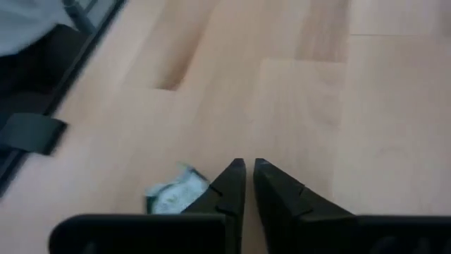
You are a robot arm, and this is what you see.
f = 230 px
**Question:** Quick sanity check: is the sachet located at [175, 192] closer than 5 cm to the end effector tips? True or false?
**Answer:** true

